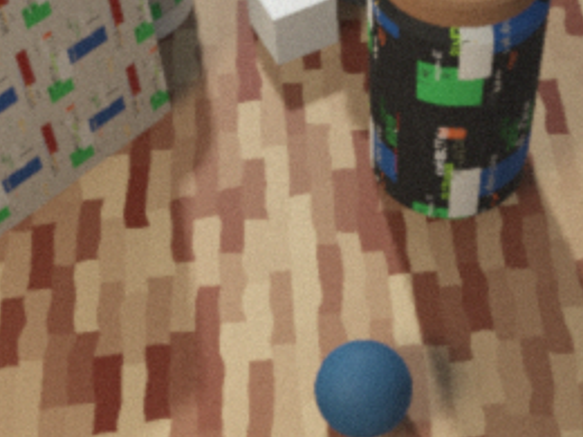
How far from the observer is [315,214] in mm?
629

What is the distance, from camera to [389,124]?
0.579 meters

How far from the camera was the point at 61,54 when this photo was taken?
1.912 feet

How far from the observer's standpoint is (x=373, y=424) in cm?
53.3

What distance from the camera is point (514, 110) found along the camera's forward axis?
0.560 m

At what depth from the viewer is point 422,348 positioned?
583 mm

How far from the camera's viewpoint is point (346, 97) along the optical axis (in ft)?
2.200

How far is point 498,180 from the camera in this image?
599mm
